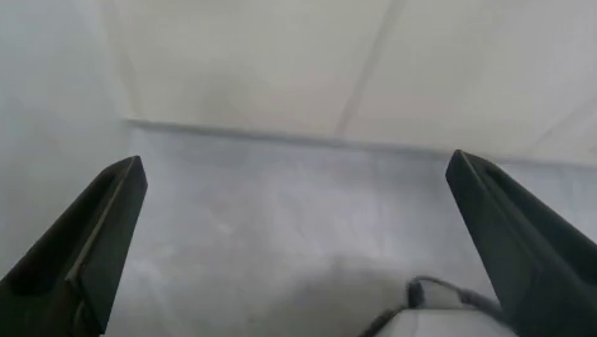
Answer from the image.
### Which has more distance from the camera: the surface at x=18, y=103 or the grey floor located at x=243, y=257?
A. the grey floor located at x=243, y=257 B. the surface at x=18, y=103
A.

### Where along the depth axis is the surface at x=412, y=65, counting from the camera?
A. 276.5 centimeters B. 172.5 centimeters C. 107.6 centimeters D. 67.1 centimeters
D.

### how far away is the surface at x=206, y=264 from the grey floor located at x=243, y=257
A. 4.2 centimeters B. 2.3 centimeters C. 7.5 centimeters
C.

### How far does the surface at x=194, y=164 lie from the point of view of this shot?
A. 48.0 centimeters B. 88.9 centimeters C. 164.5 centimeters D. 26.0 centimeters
B.

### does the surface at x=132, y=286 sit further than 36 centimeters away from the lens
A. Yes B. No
A.

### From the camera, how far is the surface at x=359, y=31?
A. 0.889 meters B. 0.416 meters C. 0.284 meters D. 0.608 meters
D.

